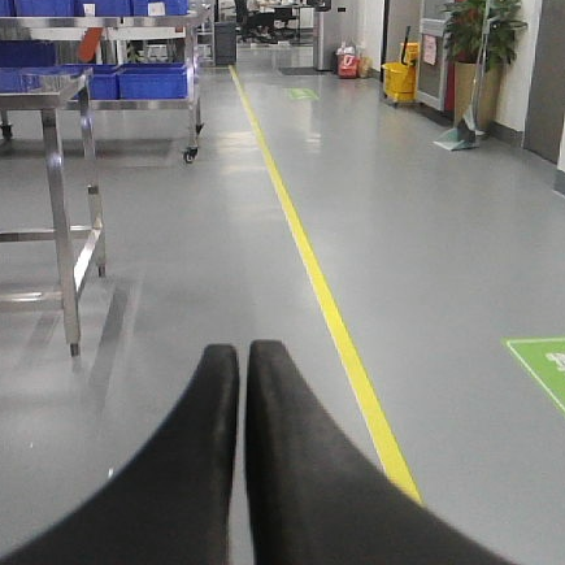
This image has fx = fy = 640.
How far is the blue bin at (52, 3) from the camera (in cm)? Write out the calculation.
Real span ≈ 36.6 cm
Endpoints: (14, 3), (75, 3)
Span in pixels = 75 − 14 = 61 px
Distance = focal length × real span / span in pixels = 640 × 36.6 / 61 = 384.0 cm
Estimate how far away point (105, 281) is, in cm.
237.8
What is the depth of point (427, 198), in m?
3.312
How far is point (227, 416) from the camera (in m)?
0.089
